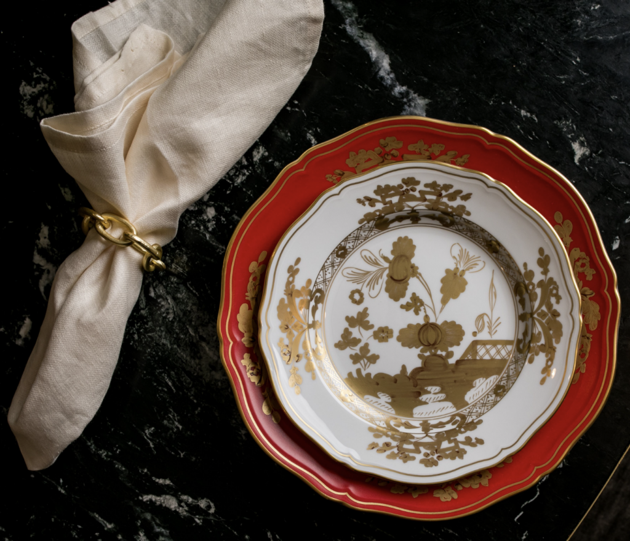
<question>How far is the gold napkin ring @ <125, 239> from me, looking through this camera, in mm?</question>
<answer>304 millimetres.</answer>
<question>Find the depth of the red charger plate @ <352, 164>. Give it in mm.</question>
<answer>312 millimetres.</answer>
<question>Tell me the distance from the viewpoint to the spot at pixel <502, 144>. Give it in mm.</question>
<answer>299 millimetres.</answer>
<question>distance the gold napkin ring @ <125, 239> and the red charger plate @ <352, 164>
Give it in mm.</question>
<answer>158 millimetres.</answer>
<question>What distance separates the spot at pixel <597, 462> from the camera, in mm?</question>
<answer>330 millimetres.</answer>
